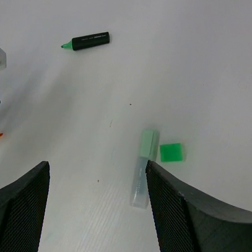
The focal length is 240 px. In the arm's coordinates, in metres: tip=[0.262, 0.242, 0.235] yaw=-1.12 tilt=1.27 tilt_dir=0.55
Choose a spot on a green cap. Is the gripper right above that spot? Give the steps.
Green cap: pixel (171, 152)
Spot straight below the gripper: (146, 204)
Gap right in the image ≈ 0.042 m
Gap up in the image ≈ 0.069 m
Image right, in the arm's axes = (cos(yaw), sin(yaw)) = (cos(-1.12), sin(-1.12)) = (0.436, -0.900)
Image up, in the arm's axes = (-sin(yaw), cos(yaw)) = (0.900, 0.436)
Move = gap right × image right + gap up × image up = 0.042 × (0.436, -0.900) + 0.069 × (0.900, 0.436) = (0.080, -0.008) m
Goal = tip + move = (0.262, 0.242) + (0.080, -0.008) = (0.342, 0.234) m
Distance to move = √(0.080² + (-0.008)²) = 0.080 m
Lined up (within 0.02 m)? 0.080 ≥ 0.02, so no
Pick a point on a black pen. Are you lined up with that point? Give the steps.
Black pen: pixel (90, 41)
Spot straight below the gripper: (146, 204)
Gap right in the image ≈ -0.081 m
Gap up in the image ≈ 0.303 m
Image right, in the arm's axes = (cos(yaw), sin(yaw)) = (cos(-1.12), sin(-1.12)) = (0.436, -0.900)
Image up, in the arm's axes = (-sin(yaw), cos(yaw)) = (0.900, 0.436)
Move = gap right × image right + gap up × image up = -0.081 × (0.436, -0.900) + 0.303 × (0.900, 0.436) = (0.237, 0.205) m
Goal = tip + move = (0.262, 0.242) + (0.237, 0.205) = (0.499, 0.447) m
Distance to move = √(0.237² + 0.205²) = 0.313 m
Lined up (within 0.02 m)? 0.313 ≥ 0.02, so no
